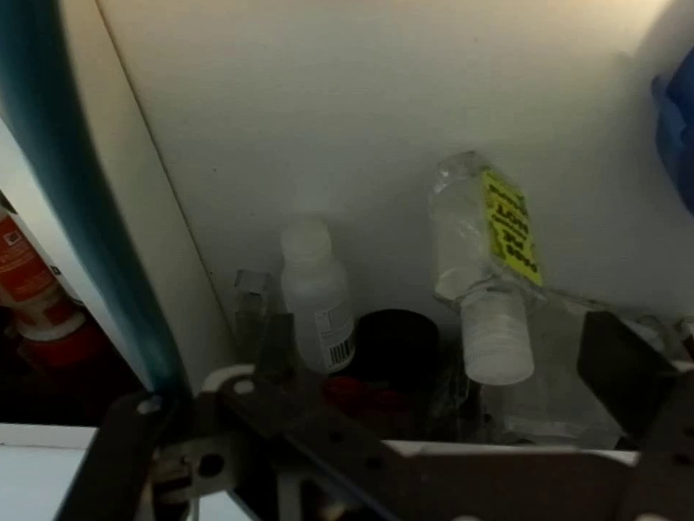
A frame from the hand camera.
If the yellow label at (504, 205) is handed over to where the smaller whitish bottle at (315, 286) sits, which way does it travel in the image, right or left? left
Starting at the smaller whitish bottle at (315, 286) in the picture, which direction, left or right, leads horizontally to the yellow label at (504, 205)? right
